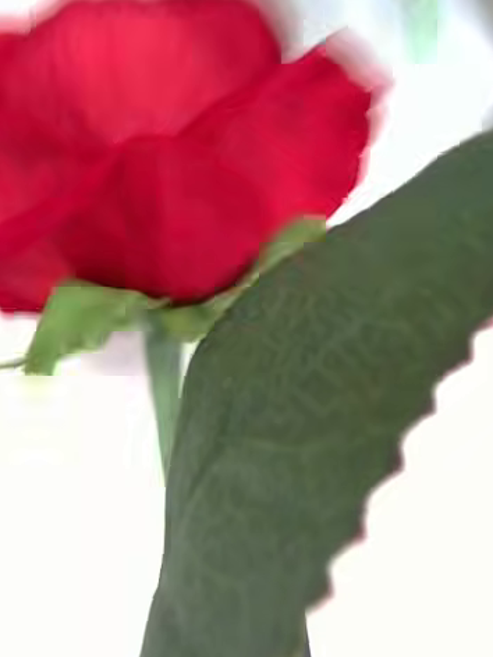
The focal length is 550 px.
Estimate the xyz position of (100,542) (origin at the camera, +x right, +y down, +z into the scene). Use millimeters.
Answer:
(-43, 64, 166)

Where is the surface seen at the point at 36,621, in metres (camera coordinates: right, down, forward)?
(-0.060, 0.084, 0.160)

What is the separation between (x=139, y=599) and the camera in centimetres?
17.0

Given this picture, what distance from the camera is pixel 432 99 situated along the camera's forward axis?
218mm

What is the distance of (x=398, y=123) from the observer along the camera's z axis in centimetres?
21.4

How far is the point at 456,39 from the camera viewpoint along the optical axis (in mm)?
220

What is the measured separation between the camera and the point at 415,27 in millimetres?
215

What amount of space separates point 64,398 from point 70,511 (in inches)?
1.30

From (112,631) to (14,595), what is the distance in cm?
3.1

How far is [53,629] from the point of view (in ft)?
0.530

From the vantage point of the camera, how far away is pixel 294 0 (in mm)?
202

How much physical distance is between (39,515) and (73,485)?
0.040 ft

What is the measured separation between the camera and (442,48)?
0.717 feet

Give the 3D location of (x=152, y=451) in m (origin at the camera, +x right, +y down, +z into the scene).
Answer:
(-0.029, 0.038, 0.174)

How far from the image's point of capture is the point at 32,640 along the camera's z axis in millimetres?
159
